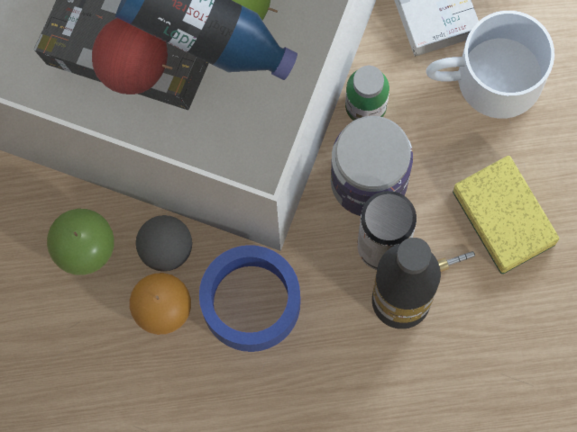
Need depth of the jar at pixel x=370, y=161 from the camera. Measure in meters. -> About 1.70m
How far do you reckon the jar at pixel x=370, y=161 is from the mug at pixel x=501, y=64 (meters)? -> About 0.23m
Where along the depth axis is point x=131, y=147, counting from the camera (meters)? -> About 1.60m
In three-dimensional space, how far apart are the bottle at pixel x=367, y=93 and point x=131, y=147 (meters)? -> About 0.27m
Can you tell if the bottle at pixel x=367, y=93 is more than 1m away from the camera? Reply YES or NO. -> YES
